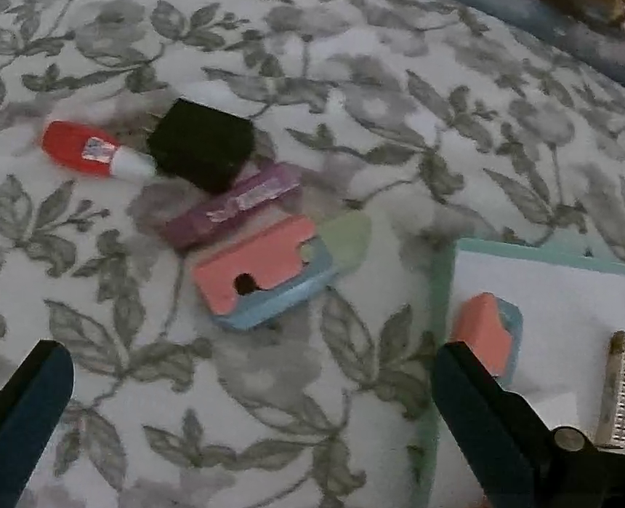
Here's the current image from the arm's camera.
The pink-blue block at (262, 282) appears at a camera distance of 8.8 in.
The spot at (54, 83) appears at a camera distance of 10.3 in.
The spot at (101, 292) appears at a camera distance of 8.8 in.
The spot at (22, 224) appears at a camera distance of 8.9 in.
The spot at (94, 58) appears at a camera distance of 10.8 in.
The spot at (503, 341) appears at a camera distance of 9.1 in.
